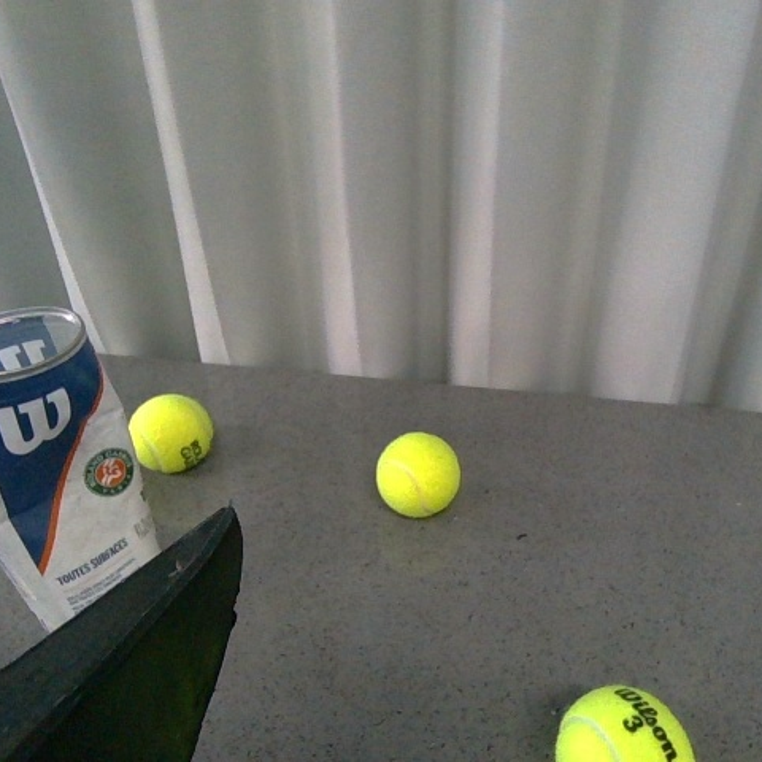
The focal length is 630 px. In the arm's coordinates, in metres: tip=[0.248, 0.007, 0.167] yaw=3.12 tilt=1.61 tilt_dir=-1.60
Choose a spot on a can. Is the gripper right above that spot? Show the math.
Can: pixel (32, 424)
Where the gripper would land: below the picture
Offset right in the picture ≈ -0.195 m
Offset up in the picture ≈ 0.165 m
Picture right, in the arm's axes = (cos(yaw), sin(yaw)) = (cos(3.12), sin(3.12)) = (-1.000, 0.022)
Picture up, in the arm's axes = (-sin(yaw), cos(yaw)) = (-0.022, -1.000)
Move = offset right × picture right + offset up × picture up = -0.195 × (-1.000, 0.022) + 0.165 × (-0.022, -1.000) = (0.191, -0.169) m
Target = tip + move = (0.248, 0.007) + (0.191, -0.169) = (0.439, -0.162) m
Distance to move = √(0.191² + (-0.169)²) = 0.255 m
Lined up (within 0.02 m)? 0.255 ≥ 0.02, so no
